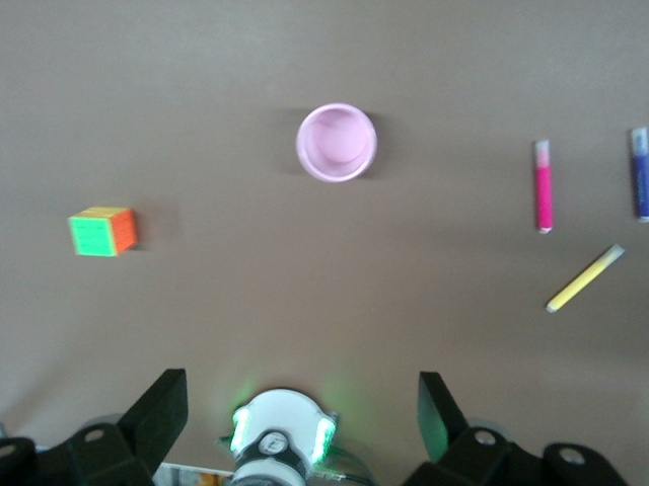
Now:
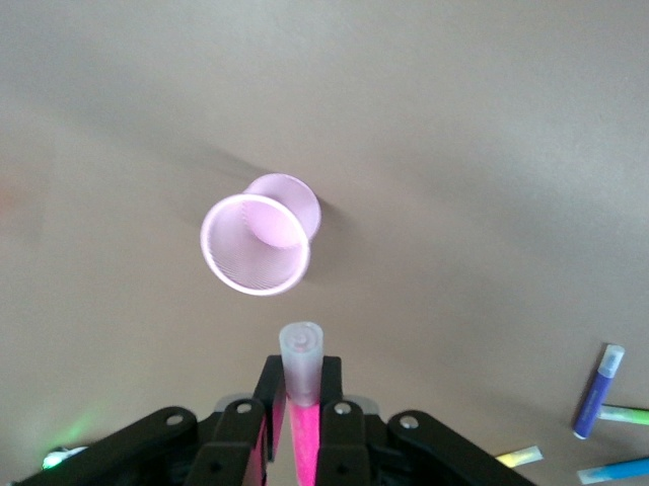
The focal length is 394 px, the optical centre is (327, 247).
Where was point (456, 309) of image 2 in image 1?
[498, 153]
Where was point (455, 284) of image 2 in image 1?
[489, 133]
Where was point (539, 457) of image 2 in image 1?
[622, 251]
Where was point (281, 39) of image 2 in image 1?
[300, 13]
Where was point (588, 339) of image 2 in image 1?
[612, 132]
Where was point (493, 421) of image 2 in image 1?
[569, 237]
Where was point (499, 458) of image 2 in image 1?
[588, 268]
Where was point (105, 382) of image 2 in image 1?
[259, 333]
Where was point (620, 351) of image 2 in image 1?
[643, 130]
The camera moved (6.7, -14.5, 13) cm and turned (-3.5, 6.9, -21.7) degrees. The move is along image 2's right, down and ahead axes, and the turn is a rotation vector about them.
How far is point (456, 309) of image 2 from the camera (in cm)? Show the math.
Match in image 1: (498, 153)
Lens distortion: small
Without the rotation = (498, 153) rotated by (3.5, -6.9, 21.7) degrees = (472, 192)
Parallax in y = 192 - 309 = -117 px
Pixels from centre = 192 - 247 = -55 px
Depth = (focal length * move down - pixels from centre * move ahead) / parallax = (394 * (-14.5) - (-55) * 13) / (-117) = (-5713 - (-715)) / (-117) = -4998 / (-117) = 42.7 cm
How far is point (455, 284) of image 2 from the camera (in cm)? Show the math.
Match in image 1: (489, 133)
Lens distortion: small
Without the rotation = (489, 133) rotated by (3.5, -6.9, 21.7) degrees = (472, 171)
Parallax in y = 171 - 284 = -113 px
Pixels from centre = 171 - 247 = -76 px
Depth = (focal length * move down - pixels from centre * move ahead) / parallax = (394 * (-14.5) - (-76) * 13) / (-113) = (-5713 - (-988)) / (-113) = -4725 / (-113) = 41.8 cm
